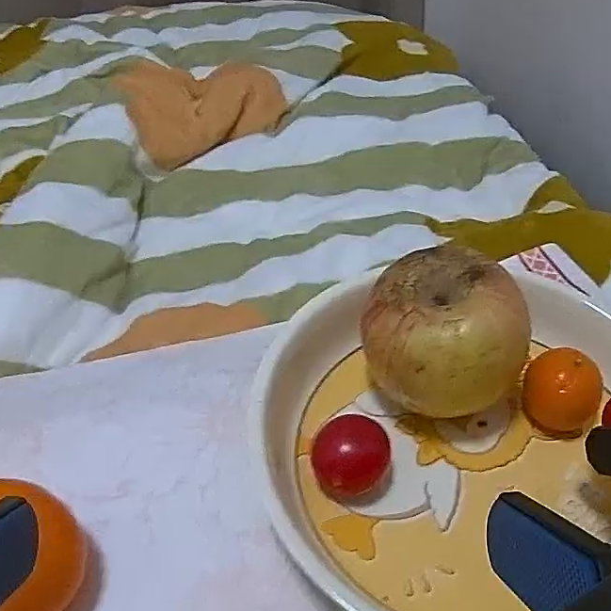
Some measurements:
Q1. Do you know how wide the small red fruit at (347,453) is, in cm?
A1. 3.2 centimetres

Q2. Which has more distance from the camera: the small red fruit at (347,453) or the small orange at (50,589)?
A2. The small red fruit

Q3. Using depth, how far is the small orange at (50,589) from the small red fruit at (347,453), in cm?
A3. 11.9 centimetres

